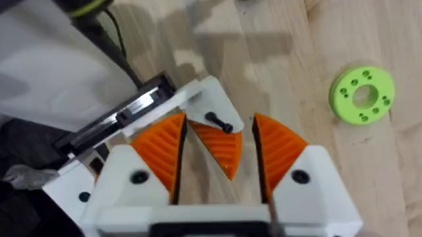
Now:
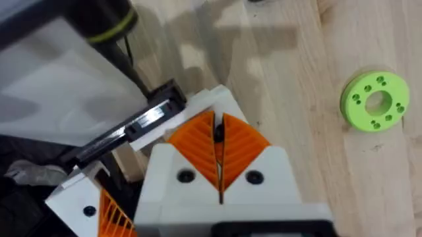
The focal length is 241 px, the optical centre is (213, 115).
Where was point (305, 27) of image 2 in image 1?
[293, 23]
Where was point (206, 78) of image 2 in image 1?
[198, 73]
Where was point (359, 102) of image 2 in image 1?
[346, 95]
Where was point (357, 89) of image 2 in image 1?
[344, 83]
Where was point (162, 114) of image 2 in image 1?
[152, 101]
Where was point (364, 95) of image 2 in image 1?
[351, 89]
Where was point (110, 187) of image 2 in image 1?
hidden
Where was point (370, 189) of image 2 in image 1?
[361, 182]
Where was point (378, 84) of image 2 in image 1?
[364, 78]
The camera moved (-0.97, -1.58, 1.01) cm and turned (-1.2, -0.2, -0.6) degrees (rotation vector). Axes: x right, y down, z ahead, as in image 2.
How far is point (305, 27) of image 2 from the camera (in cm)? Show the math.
In image 1: (293, 23)
Lens distortion: small
With the camera's turn undone = (293, 23) rotated by (1.2, 0.2, 0.6) degrees = (296, 18)
Shift in x = 296 - 305 = -9 px, too small to triangulate
Depth by eye ≈ 33.1 cm
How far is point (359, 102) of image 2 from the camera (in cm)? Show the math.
In image 1: (346, 95)
Lens distortion: small
With the camera's turn undone = (346, 95) rotated by (1.2, 0.2, 0.6) degrees = (348, 91)
Shift in x = 348 - 359 = -11 px
Pixels from centre = 348 - 213 = 135 px
Depth = (focal length × move right - pixels from centre × move ahead) / shift = (241 × (-0.97) - 135 × 1.01) / (-11) = (-233.77 - 136.35) / (-11) = -370.12 / (-11) = 33.6 cm
